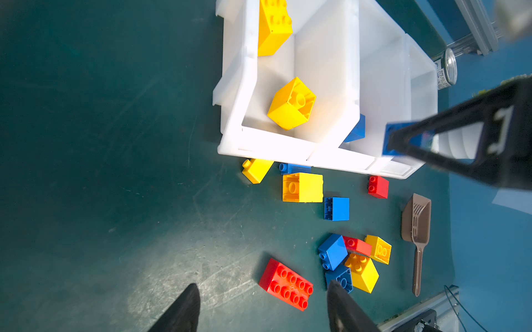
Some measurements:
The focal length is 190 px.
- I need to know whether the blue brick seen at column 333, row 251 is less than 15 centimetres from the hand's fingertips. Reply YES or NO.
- NO.
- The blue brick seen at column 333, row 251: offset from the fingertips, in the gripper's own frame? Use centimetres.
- Move the gripper 10 centimetres right, 11 centimetres down and 13 centimetres forward.
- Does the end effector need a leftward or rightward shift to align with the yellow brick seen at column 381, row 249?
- For the yellow brick seen at column 381, row 249, it's right.
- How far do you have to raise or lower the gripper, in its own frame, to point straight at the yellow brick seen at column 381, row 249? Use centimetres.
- Move the gripper 15 centimetres down.
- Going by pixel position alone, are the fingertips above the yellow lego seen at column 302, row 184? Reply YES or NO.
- NO.
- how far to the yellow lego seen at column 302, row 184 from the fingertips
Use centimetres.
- Something like 13 centimetres.
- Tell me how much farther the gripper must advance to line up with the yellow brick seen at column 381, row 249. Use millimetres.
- Around 165 millimetres to go.
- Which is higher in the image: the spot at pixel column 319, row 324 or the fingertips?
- In the image, the fingertips appear higher than the spot at pixel column 319, row 324.
